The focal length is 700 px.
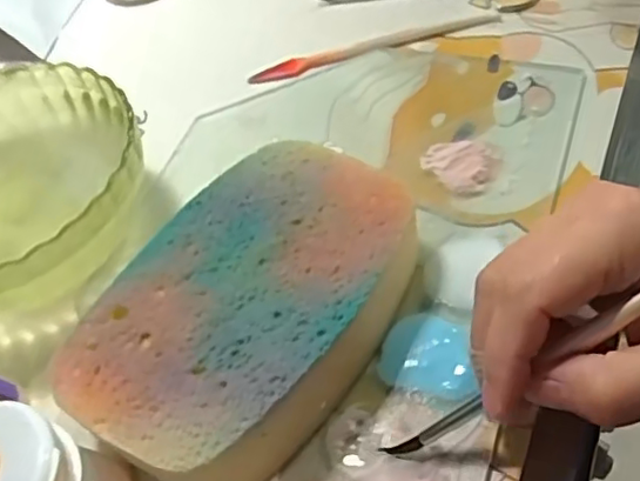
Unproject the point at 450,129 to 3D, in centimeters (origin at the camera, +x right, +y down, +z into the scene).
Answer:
(6.3, -5.2, 33.1)

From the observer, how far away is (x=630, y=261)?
19.1 cm

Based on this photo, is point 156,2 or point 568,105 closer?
point 568,105

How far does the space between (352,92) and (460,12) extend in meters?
0.088

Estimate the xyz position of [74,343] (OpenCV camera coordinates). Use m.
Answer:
(-0.082, 0.036, 0.252)

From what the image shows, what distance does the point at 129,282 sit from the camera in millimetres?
264

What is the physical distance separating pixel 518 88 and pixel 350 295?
0.539ft

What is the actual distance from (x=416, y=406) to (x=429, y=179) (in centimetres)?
11.2

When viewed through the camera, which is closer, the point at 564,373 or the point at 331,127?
the point at 564,373

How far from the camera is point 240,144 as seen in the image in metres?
0.352

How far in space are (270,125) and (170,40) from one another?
0.441 feet

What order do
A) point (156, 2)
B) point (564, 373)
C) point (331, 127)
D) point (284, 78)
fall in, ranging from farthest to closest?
1. point (156, 2)
2. point (284, 78)
3. point (331, 127)
4. point (564, 373)

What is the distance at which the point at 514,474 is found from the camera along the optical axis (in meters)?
0.224

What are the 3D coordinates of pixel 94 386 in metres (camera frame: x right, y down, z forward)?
(-0.072, 0.048, 0.237)

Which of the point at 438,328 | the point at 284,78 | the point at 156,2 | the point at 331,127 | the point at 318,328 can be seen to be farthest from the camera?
the point at 156,2

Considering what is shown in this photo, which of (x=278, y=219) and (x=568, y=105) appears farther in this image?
(x=568, y=105)

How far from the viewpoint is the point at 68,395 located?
23.7 cm

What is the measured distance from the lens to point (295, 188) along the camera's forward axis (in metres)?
0.279

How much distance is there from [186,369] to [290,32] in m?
0.255

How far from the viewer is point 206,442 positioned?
0.214 metres

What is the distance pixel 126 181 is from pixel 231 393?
0.351ft

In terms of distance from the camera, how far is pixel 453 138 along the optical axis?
12.89 inches

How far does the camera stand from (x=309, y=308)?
0.785ft
